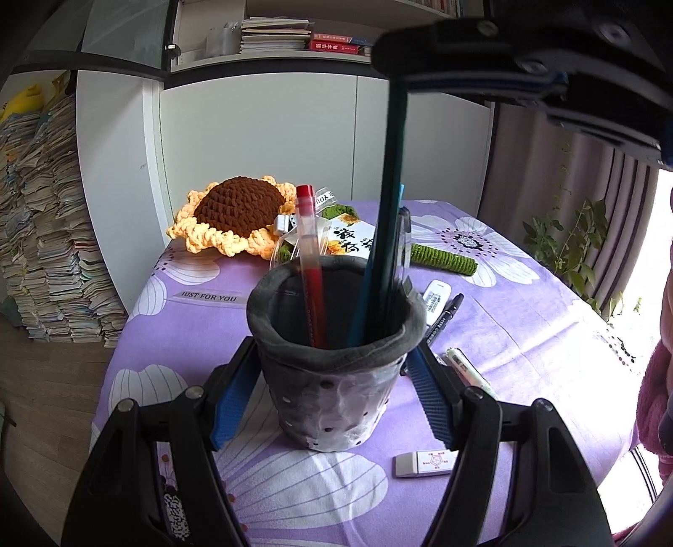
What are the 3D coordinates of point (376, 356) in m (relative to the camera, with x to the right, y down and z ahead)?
(0.012, 0.026, 0.078)

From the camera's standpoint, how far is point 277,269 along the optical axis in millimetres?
115

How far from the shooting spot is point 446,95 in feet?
1.99

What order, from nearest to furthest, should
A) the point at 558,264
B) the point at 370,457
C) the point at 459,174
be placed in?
the point at 370,457 < the point at 558,264 < the point at 459,174

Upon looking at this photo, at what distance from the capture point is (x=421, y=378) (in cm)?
9.5

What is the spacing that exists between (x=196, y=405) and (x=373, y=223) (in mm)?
394

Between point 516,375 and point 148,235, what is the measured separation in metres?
0.77

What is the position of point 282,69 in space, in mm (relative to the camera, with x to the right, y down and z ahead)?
(-142, -522, 490)

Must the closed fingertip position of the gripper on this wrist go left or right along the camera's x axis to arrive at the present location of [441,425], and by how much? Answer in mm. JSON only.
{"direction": "right", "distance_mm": 35}

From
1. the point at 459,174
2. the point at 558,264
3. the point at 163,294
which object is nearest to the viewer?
the point at 163,294

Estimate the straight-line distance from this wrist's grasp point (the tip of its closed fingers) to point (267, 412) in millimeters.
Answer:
75

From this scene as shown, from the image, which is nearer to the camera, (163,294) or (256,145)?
(163,294)

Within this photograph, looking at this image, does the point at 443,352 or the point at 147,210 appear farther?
the point at 147,210

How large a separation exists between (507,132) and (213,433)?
1.09 m

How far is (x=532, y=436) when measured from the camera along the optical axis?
0.165 ft

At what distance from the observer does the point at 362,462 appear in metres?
0.12

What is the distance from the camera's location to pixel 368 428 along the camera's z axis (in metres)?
0.12

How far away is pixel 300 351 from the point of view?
0.08 metres

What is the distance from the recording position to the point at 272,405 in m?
0.15

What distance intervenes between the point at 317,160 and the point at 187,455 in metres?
0.69

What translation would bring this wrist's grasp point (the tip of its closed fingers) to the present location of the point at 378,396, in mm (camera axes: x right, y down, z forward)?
(17, 15, -35)

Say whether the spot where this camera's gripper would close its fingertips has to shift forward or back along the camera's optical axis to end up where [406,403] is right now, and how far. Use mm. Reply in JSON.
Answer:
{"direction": "forward", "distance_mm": 29}

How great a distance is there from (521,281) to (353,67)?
654mm

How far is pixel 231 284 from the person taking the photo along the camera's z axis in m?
0.27

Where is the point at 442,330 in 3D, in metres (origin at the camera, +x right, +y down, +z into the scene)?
(0.090, 0.048, 0.207)

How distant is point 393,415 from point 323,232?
194mm

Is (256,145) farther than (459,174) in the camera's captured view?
No
